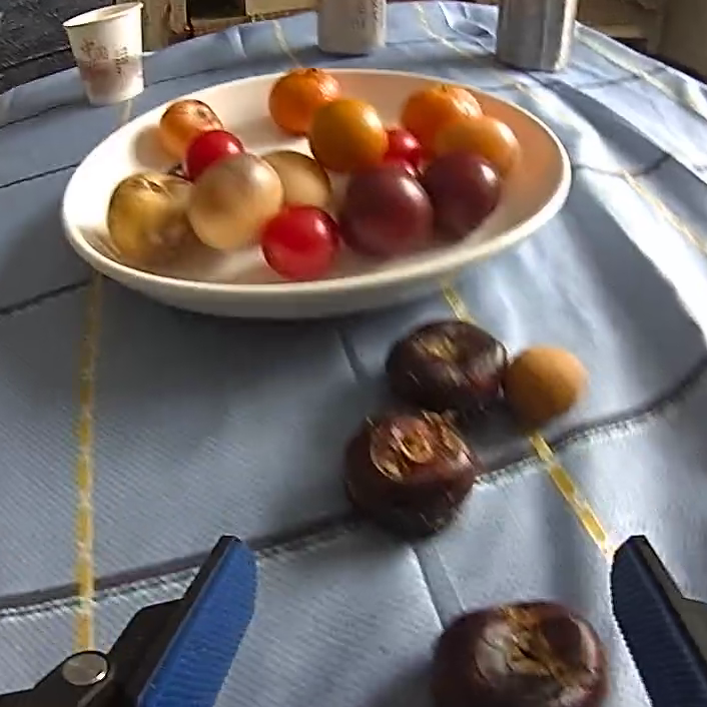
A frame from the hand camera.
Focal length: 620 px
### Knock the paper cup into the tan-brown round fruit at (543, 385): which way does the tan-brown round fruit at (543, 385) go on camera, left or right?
right

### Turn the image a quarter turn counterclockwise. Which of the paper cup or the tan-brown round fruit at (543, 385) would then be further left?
the paper cup

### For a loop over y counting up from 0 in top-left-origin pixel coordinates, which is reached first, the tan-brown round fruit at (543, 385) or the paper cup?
the paper cup

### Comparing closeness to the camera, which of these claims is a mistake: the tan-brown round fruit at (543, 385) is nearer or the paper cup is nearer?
the paper cup is nearer

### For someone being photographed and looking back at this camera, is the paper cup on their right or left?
right

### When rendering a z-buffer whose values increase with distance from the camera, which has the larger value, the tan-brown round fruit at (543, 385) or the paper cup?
the paper cup

